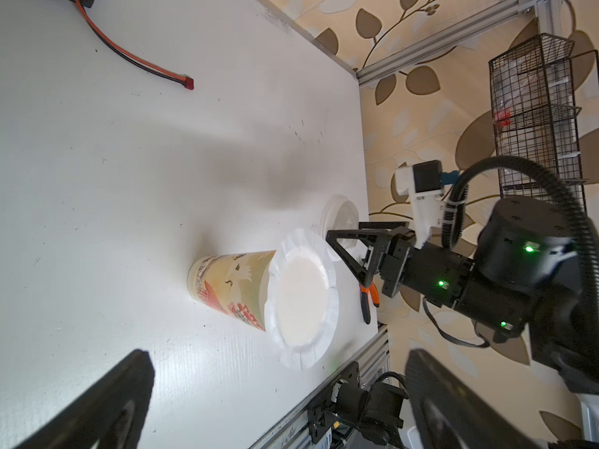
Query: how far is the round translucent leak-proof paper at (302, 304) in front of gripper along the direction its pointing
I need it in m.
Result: Something like 0.118 m.
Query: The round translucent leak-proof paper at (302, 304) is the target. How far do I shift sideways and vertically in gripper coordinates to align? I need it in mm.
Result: Go 21 mm right and 91 mm down.
